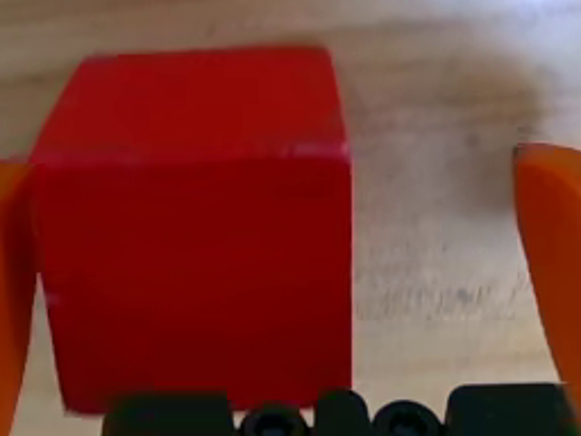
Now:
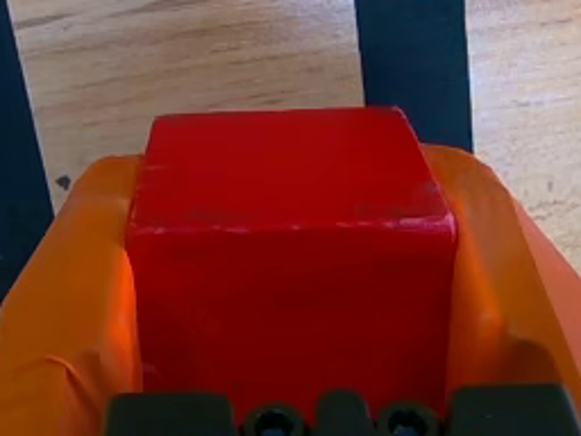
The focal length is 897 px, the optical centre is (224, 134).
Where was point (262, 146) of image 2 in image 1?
moved
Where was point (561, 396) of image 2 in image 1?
on the gripper
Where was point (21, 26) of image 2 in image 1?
out of view
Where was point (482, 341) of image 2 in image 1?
on the gripper
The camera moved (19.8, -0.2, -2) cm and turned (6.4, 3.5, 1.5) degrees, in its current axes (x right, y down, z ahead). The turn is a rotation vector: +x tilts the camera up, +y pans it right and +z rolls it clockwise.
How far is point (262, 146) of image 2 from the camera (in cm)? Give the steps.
Match in image 1: it moved, so can't triangulate
Depth ≈ 12.8 cm
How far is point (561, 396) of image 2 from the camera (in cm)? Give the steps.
Match in image 1: it moves with the camera, so can't triangulate
Depth ≈ 8.1 cm
